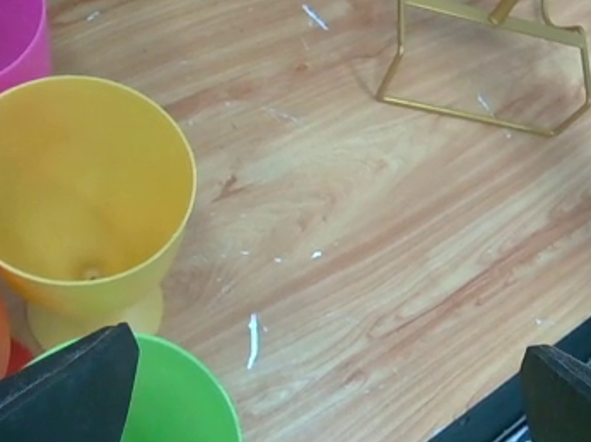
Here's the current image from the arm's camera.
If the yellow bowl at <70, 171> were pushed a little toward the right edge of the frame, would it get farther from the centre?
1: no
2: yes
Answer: 1
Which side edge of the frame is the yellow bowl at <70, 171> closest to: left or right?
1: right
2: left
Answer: 2
